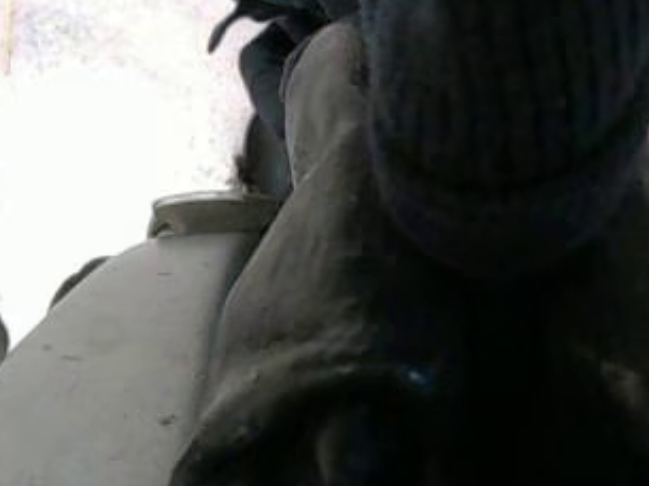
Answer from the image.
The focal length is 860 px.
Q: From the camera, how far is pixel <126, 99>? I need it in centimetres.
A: 61.5 cm
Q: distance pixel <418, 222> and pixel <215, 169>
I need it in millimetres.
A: 573 mm
